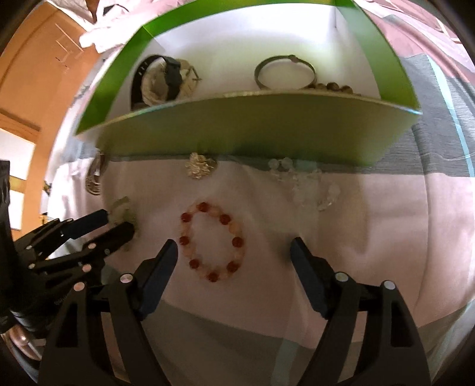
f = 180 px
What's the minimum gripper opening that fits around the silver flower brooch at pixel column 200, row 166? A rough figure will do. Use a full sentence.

For the silver flower brooch at pixel column 200, row 166, the width is 23 millimeters.

